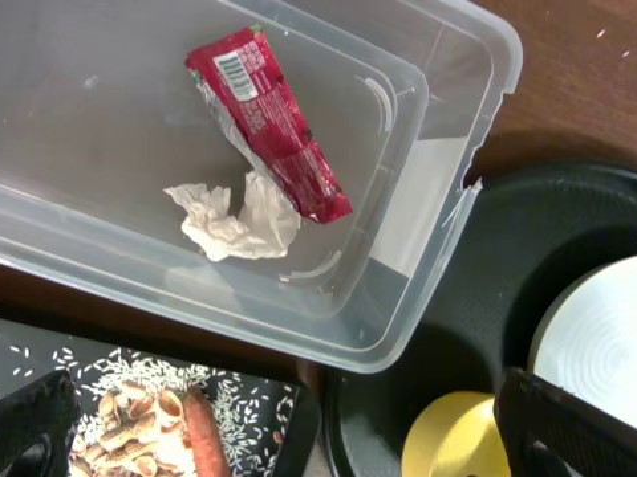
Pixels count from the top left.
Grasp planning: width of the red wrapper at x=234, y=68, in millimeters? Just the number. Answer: 43
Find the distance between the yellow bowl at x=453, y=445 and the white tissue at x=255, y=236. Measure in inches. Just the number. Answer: 7.7
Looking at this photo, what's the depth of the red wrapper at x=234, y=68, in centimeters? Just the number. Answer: 27.0
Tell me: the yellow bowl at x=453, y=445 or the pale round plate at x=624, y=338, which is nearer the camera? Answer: yellow bowl
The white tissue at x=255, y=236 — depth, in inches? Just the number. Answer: 10.7
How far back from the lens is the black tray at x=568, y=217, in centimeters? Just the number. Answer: 33.6
